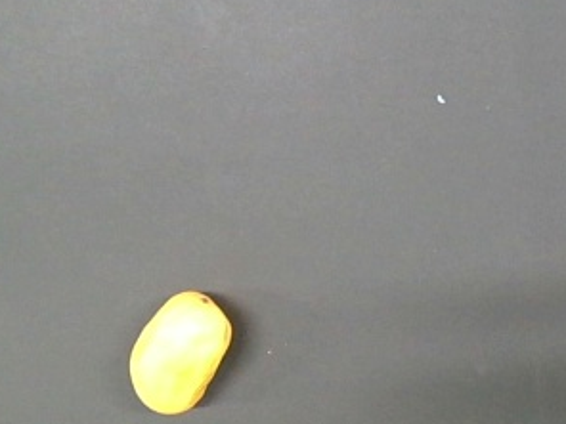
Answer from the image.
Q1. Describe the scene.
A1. A single yellow, rounded oblong object, resembling a mango or potato, lies on a plain dark grey surface. A tiny pale speck is also visible on the surface, which is otherwise mostly bare.

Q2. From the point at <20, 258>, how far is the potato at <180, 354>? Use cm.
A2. 15.5 cm

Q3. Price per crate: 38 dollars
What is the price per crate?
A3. 38 dollars

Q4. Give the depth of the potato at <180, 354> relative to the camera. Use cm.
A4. 51.5 cm

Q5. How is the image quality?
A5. Slightly soft and grainy, with bright highlights

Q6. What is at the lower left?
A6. It is a smooth yellow oblong object that looks like a mango or potato.

